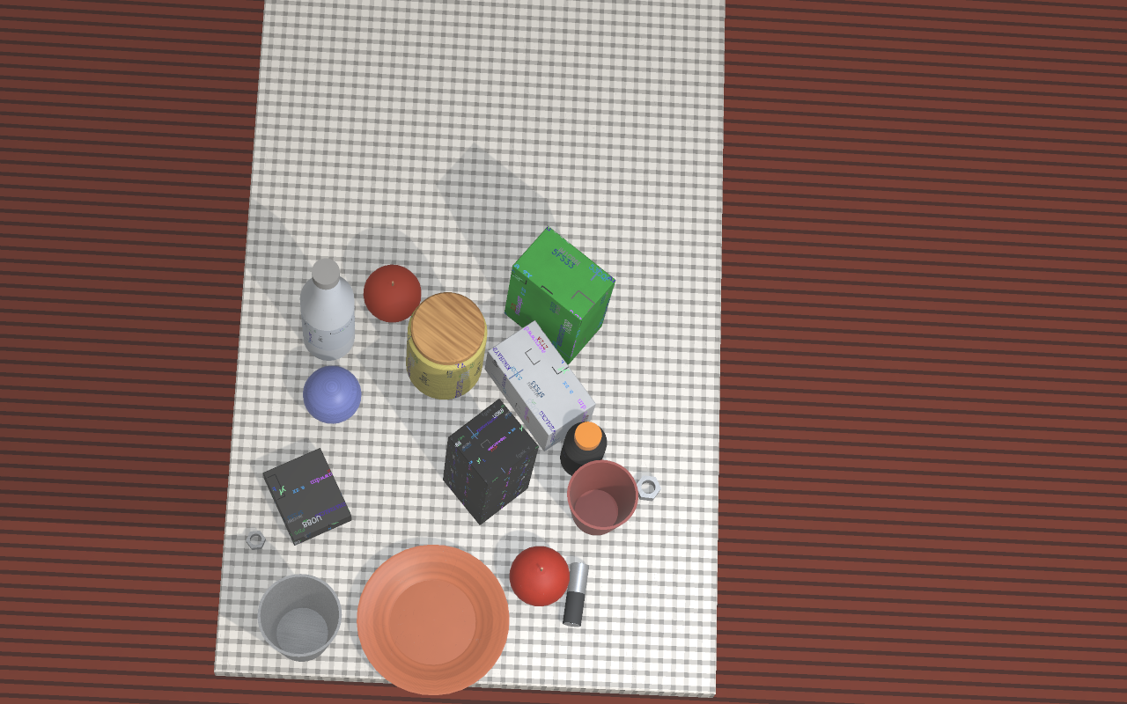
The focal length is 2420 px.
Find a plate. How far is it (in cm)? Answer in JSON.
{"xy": [432, 619], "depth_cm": 271.8}
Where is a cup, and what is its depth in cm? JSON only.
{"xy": [601, 496], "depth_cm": 277.5}
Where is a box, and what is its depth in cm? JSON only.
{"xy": [489, 461], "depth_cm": 258.6}
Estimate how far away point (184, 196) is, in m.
3.576
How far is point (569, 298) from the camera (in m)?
2.666
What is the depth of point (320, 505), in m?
2.721
